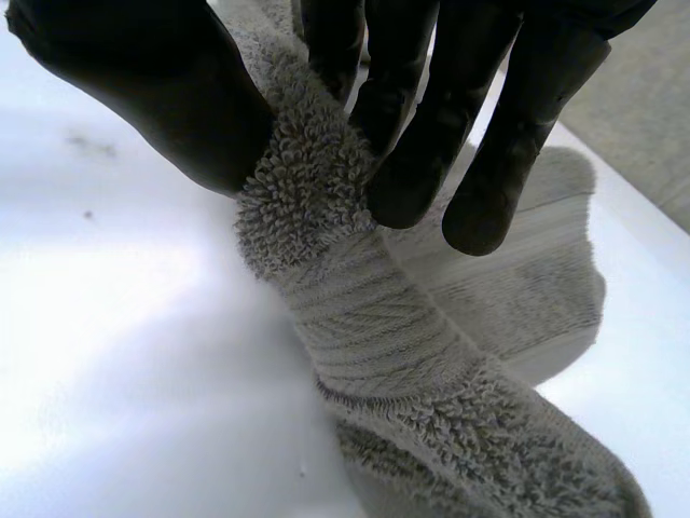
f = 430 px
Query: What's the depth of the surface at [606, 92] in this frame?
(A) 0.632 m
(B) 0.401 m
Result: A
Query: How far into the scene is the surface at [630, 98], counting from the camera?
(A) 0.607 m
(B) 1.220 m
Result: A
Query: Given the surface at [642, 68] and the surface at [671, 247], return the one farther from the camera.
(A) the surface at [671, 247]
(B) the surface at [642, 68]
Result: B
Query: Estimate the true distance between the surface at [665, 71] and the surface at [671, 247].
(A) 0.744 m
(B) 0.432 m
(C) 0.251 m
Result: C
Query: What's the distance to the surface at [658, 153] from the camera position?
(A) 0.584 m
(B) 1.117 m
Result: A
